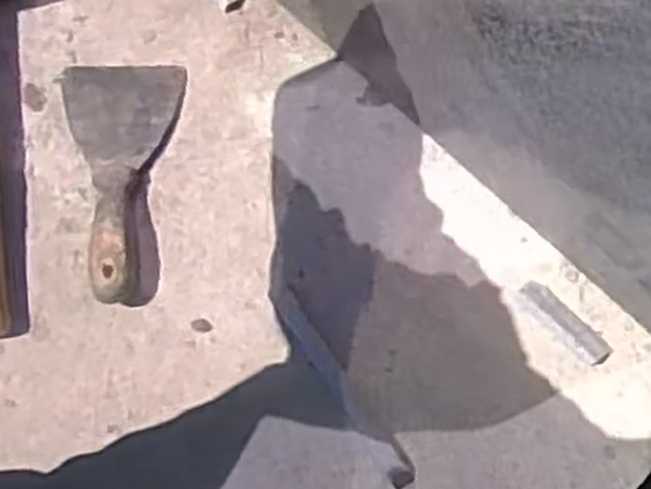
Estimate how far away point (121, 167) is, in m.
0.709
